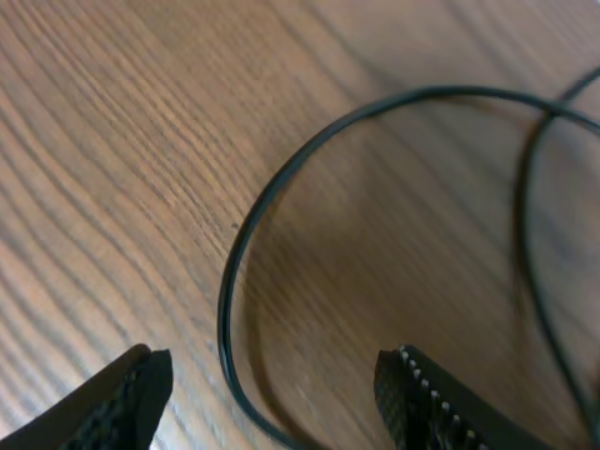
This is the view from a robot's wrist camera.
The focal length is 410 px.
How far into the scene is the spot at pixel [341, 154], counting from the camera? about 18.9 cm
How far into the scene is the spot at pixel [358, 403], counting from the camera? about 16.5 cm
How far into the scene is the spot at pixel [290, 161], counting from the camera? about 18.2 cm
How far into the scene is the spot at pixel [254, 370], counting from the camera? about 16.2 cm
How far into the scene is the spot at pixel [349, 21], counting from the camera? about 20.6 cm
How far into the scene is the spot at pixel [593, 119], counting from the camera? about 21.3 cm
